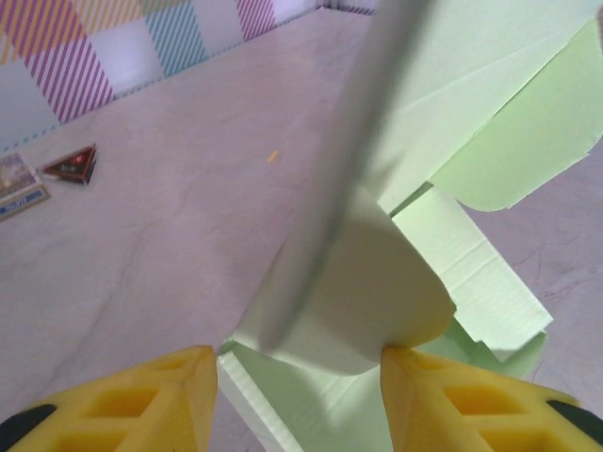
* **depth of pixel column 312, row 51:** 23.3 inches
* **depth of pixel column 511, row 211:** 12.1 inches
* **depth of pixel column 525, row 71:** 5.0 inches
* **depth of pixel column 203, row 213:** 13.3 inches
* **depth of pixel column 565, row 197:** 12.4 inches
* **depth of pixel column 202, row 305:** 10.6 inches
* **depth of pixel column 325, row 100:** 18.5 inches
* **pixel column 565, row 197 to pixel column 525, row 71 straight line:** 9.6 inches
